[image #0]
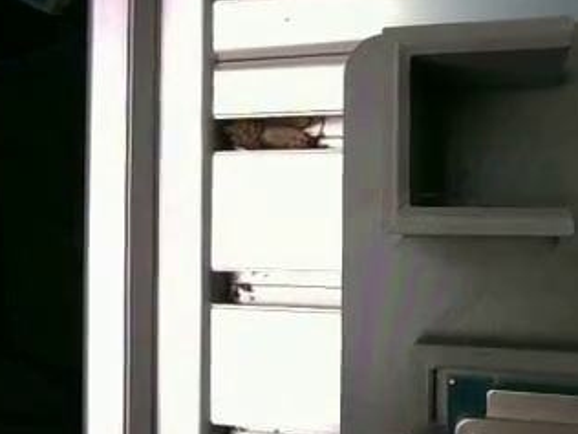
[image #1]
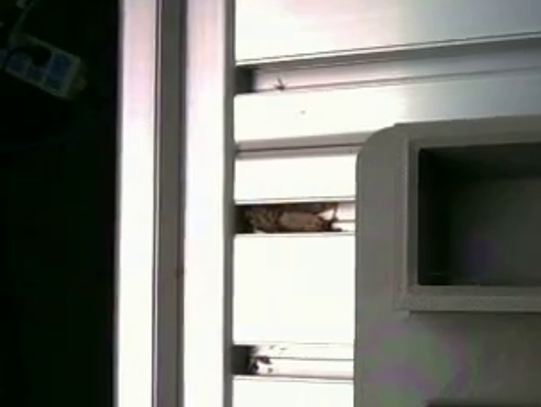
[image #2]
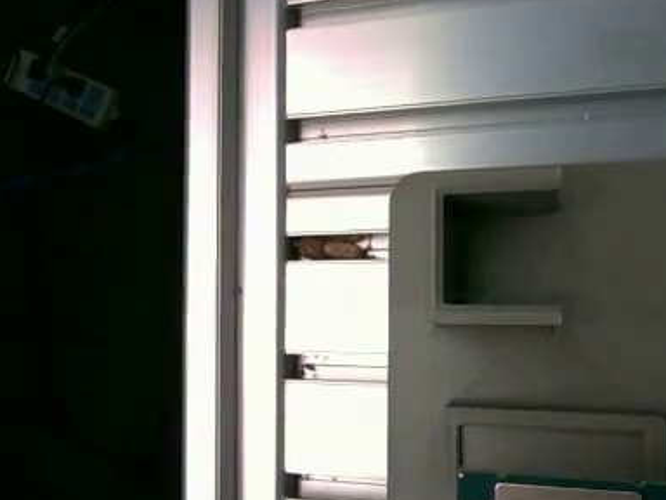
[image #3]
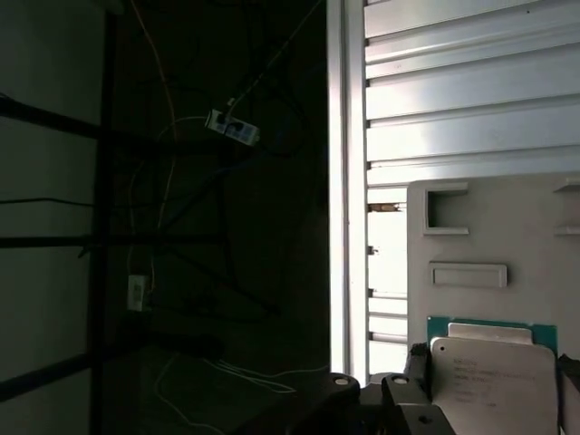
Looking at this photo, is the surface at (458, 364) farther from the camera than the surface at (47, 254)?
nope
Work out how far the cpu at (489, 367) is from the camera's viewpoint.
128 millimetres
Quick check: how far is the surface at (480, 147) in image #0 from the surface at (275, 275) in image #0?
54 millimetres
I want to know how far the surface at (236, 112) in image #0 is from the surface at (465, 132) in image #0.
53 millimetres
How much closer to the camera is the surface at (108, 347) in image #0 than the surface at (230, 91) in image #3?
1080 millimetres
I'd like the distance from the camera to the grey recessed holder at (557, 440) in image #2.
176 millimetres
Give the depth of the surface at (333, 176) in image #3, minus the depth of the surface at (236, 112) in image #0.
148 millimetres
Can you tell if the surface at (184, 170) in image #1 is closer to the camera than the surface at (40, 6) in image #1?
yep
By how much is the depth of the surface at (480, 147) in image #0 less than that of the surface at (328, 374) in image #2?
59 millimetres
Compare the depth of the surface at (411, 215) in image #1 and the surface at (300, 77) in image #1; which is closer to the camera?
the surface at (411, 215) in image #1
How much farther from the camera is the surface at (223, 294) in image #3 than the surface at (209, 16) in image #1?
1038 millimetres
